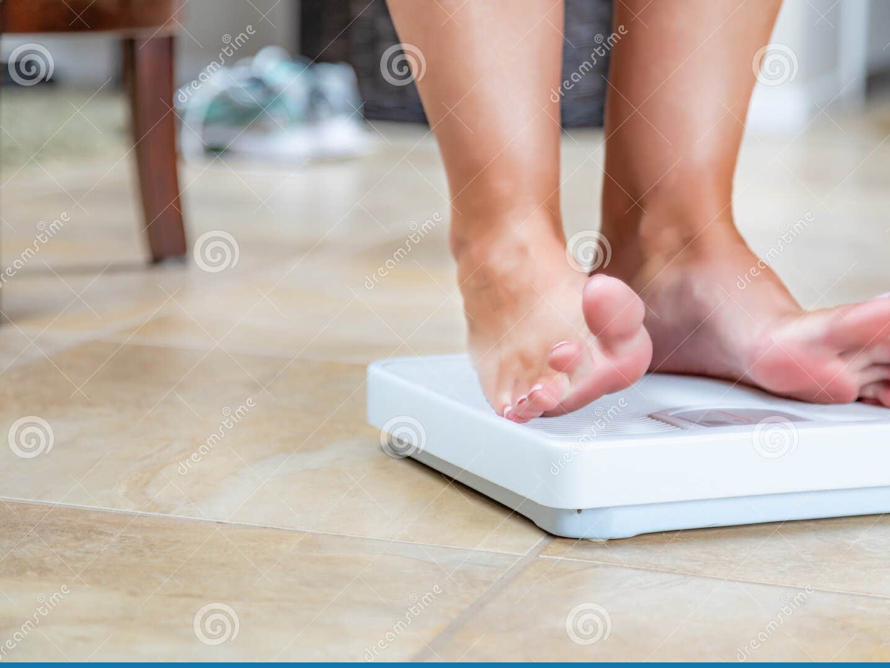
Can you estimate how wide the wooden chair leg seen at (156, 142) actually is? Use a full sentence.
The wooden chair leg seen at (156, 142) is approximately 1.5 inches in width.
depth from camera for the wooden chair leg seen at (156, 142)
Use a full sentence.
From the viewpoint of this photo, the wooden chair leg seen at (156, 142) is 71.0 inches away.
